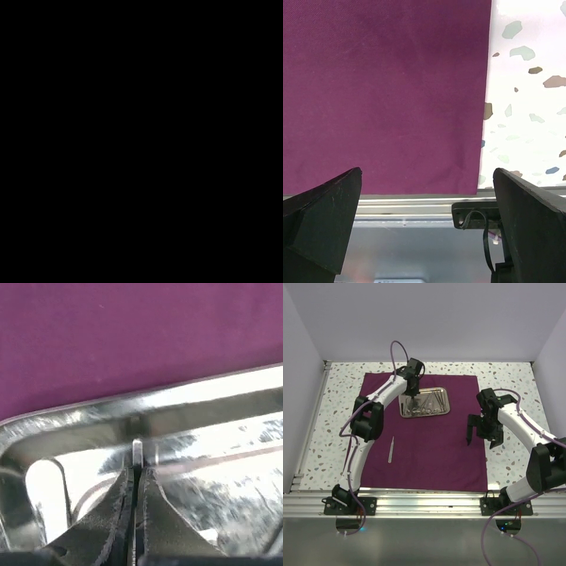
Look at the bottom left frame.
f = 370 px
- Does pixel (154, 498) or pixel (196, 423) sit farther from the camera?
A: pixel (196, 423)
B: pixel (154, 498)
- A
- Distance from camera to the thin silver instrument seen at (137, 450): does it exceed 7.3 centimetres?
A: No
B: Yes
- B
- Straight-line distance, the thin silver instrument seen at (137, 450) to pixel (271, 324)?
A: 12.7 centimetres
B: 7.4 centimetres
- B
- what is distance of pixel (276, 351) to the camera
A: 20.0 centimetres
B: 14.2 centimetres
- B
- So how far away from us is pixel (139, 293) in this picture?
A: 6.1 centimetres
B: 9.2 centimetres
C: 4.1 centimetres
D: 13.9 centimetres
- D
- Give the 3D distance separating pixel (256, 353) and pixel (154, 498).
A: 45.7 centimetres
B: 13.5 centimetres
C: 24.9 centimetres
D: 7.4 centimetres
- D
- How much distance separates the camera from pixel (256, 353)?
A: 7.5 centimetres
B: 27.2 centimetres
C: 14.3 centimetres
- C
